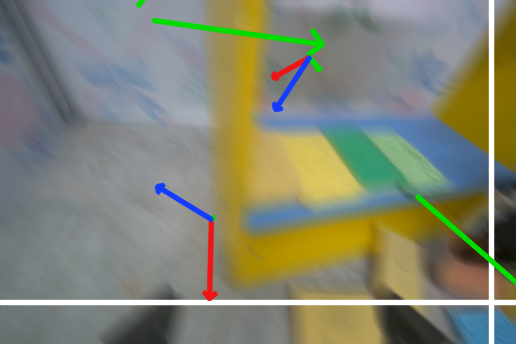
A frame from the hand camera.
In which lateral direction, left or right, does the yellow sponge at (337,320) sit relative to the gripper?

right

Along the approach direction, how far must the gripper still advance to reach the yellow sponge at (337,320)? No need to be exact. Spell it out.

eleven centimetres

